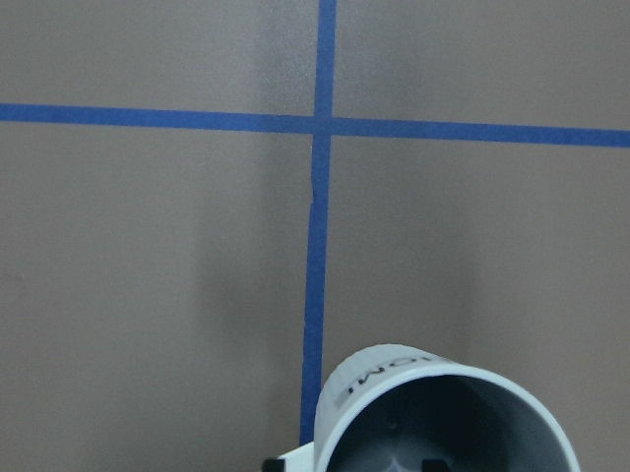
distance from camera to pixel (482,251) in inches? Just the number. -> 10
Say whether pixel (104,118) is located less than 20in from the camera that shot this. Yes or no? -> yes
What's the distance from my viewpoint to pixel (183,201) in inches? Just the number. -> 10
Depth of pixel (161,367) from the viewer in inches? Just the number. -> 9
How far away does pixel (33,247) sit from the point where this was shot in inches? Just the number. -> 9
